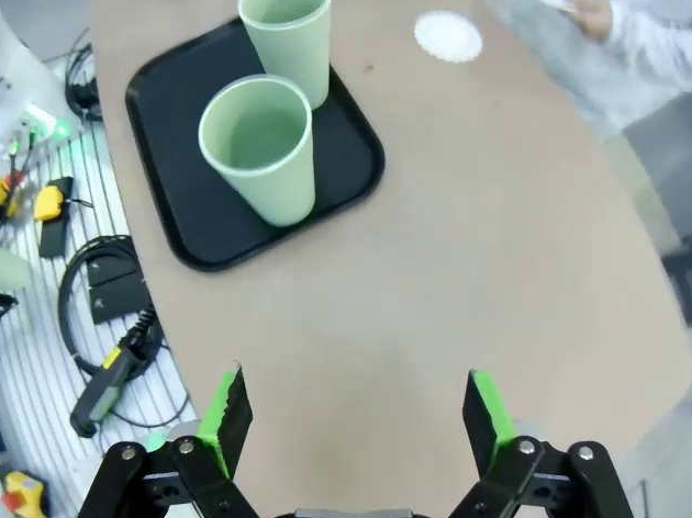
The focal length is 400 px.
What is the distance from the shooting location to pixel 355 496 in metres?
0.37

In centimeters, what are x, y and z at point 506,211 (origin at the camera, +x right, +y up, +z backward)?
(18.6, 5.6, -43.4)

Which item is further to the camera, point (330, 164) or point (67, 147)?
point (67, 147)

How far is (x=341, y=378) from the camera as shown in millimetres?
398

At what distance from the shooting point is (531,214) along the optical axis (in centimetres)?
43.3

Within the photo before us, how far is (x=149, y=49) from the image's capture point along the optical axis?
1.638 ft

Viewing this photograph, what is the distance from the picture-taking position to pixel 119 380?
501 millimetres

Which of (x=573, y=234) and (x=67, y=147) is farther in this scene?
(x=67, y=147)

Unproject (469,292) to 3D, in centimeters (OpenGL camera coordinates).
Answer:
(13.4, -3.6, -41.6)

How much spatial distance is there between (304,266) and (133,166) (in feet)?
0.87

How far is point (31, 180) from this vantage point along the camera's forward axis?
61.7 cm

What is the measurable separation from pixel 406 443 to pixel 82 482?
533 millimetres

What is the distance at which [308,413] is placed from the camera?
39.0cm

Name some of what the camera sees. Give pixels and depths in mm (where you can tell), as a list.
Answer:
- tray [248, 214]
- bare coaster [447, 36]: 488 mm

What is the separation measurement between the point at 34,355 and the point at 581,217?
34.93 inches

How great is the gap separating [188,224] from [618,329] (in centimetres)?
53.3

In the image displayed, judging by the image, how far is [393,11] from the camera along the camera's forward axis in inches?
19.67

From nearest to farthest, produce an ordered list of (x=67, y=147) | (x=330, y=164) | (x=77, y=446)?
(x=330, y=164) < (x=77, y=446) < (x=67, y=147)
